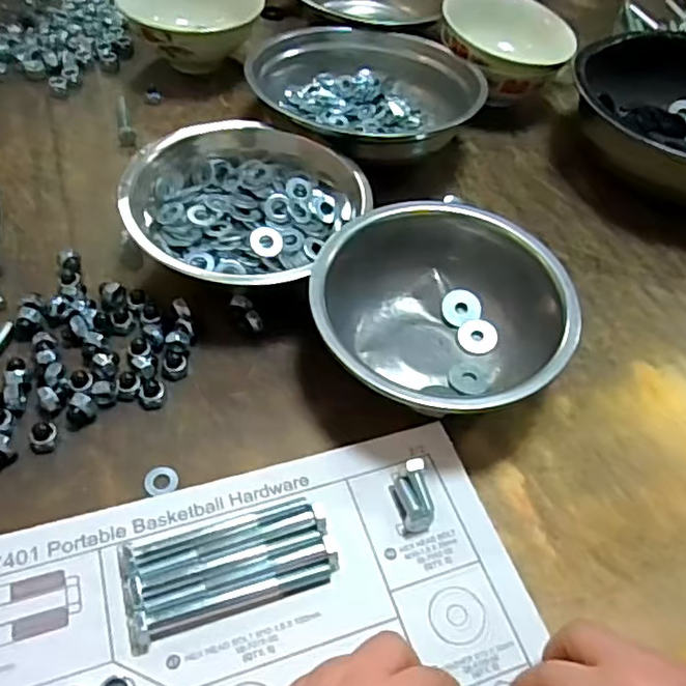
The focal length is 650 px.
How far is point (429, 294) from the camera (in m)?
0.409
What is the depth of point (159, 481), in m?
0.395
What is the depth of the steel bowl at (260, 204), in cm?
51.5
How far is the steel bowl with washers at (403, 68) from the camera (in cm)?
62.5
